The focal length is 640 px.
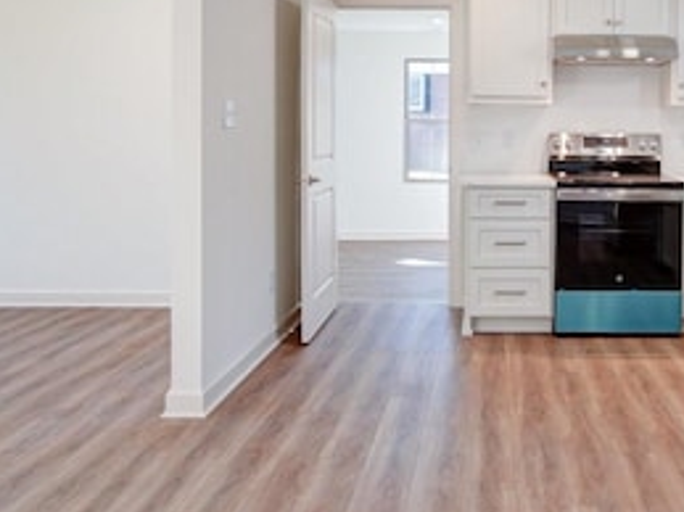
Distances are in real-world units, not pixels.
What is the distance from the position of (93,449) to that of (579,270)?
2.56 metres

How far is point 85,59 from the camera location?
4.96 meters

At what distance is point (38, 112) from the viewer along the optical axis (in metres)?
5.10

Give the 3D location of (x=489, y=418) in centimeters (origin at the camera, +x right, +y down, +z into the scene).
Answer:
(68, 69, 293)

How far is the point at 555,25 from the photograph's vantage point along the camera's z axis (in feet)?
12.7

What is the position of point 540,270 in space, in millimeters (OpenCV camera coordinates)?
(1249, 86, 3905)

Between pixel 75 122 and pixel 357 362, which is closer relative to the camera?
pixel 357 362

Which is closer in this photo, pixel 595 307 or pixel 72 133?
pixel 595 307

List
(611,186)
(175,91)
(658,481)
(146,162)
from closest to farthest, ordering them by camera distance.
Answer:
(658,481) < (175,91) < (611,186) < (146,162)

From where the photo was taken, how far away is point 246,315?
372cm

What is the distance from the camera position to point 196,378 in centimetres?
322

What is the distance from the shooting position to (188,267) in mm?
3169

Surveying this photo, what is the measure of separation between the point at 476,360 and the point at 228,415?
1288 millimetres

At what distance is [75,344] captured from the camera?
4442mm

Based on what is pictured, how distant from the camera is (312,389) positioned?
11.3 feet

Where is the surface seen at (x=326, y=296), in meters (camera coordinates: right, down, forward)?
(-0.04, 0.23, 4.49)

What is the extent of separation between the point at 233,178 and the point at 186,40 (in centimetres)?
73

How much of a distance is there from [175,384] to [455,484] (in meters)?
1.38

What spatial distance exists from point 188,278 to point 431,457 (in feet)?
4.36

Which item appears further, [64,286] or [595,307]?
[64,286]

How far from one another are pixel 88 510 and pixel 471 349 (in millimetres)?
2002

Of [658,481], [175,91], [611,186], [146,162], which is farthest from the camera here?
[146,162]

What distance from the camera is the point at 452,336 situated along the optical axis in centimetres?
408
